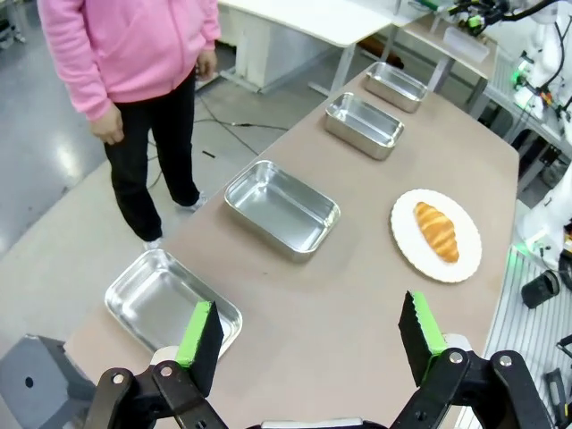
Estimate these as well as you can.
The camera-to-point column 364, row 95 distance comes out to 87.4 cm.
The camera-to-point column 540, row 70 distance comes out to 111.5 cm.
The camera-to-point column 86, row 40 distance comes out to 53.5 cm.
